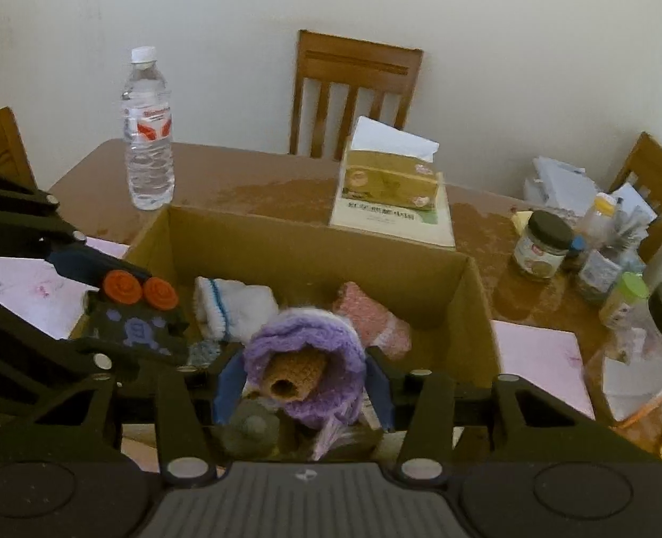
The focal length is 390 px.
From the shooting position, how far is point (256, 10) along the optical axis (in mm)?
1028

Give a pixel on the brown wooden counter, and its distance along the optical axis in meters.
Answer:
[266,187], 0.577 meters

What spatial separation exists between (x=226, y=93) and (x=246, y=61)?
137 mm

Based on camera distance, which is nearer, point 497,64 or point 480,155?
point 497,64

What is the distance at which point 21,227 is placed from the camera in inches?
5.01

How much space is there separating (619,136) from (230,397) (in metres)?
1.586

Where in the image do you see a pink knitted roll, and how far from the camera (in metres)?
[370,317], 0.338 metres

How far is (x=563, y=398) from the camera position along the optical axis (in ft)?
1.176

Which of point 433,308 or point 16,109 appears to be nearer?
point 433,308

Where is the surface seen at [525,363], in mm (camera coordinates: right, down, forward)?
(214, 103, 390)

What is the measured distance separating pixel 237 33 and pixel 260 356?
4.139 feet

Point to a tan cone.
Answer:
(306,365)

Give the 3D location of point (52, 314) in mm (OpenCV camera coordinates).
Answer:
(-287, 49, 335)

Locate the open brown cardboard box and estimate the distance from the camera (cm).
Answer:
[319,248], 35.2 cm

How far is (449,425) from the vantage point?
0.073 m

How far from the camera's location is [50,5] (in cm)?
95.6

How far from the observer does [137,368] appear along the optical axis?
13.7 centimetres

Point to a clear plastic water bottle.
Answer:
[148, 136]

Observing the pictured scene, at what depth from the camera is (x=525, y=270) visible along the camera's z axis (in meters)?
0.504

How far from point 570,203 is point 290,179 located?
834mm

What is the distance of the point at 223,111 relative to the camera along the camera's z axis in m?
1.263

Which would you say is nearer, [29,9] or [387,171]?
[387,171]
